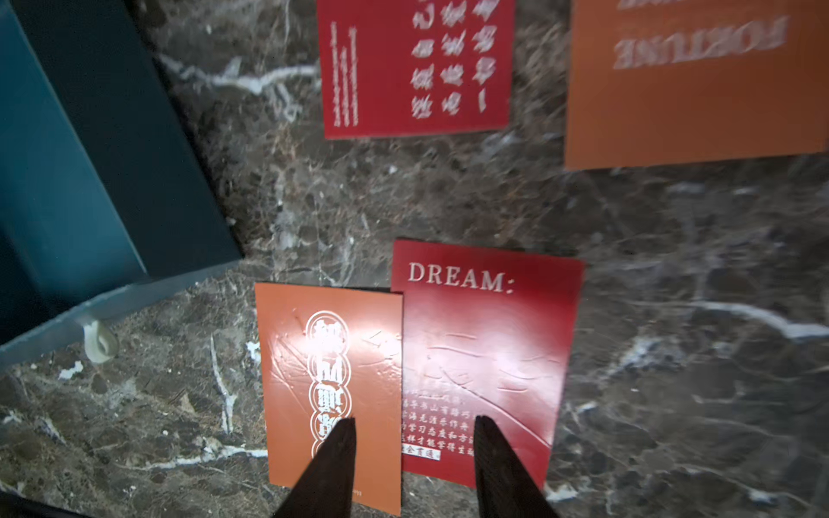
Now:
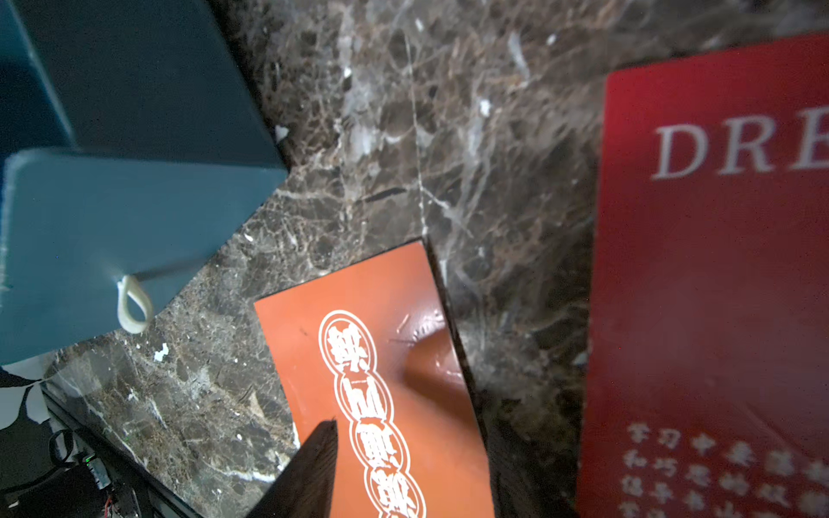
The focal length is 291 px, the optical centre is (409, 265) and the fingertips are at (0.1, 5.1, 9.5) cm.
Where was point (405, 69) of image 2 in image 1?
[313, 212]
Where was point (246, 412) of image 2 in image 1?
[176, 411]
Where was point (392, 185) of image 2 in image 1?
[304, 266]
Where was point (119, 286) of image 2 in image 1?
[86, 327]
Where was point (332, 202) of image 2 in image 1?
[265, 269]
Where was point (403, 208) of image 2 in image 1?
[310, 278]
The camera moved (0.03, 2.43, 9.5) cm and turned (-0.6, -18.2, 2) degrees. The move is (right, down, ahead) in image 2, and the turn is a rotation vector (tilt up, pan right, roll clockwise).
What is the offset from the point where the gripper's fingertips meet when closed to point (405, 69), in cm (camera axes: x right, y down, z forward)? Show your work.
Match in image 1: (313, 212)
Lens distortion: small
Without the rotation = (313, 212) rotated by (0.6, 18.2, -2) degrees = (407, 213)
Parallax in y = 213 - 69 = 144 px
Pixels from centre = 213 - 265 = -52 px
Depth = (focal length * move down - pixels from centre * move ahead) / parallax = (291 * 2.43 - (-52) * 9.5) / 144 = (707.13 - (-494)) / 144 = 1201.13 / 144 = 8.3 cm
Right of the camera: about -0.1 cm
Down from the camera: about -5.3 cm
Offset = (right, down, depth) - fingertips = (-0.1, -5.3, 8.3) - (0.1, 5.1, 9.5) = (-0.2, -10.4, -1.2) cm
Would closing now pinch that exact spot? no
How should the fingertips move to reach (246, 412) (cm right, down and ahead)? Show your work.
Match in image 1: (176, 411)
Lens distortion: small
Without the rotation = (176, 411) rotated by (0.6, 18.2, -2) degrees = (305, 389)
Parallax in x = 305 - 246 = 59 px
Pixels from centre = 305 - 409 = -104 px
Depth = (focal length * move right - pixels from centre * move ahead) / parallax = (291 * 0.03 - (-104) * 9.5) / 59 = (8.73 - (-988)) / 59 = 996.73 / 59 = 16.9 cm
Right of the camera: about -9.5 cm
Down from the camera: about 8.0 cm
Offset = (right, down, depth) - fingertips = (-9.5, 8.0, 16.9) - (0.1, 5.1, 9.5) = (-9.6, 2.9, 7.4) cm
Would closing now pinch that exact spot? no
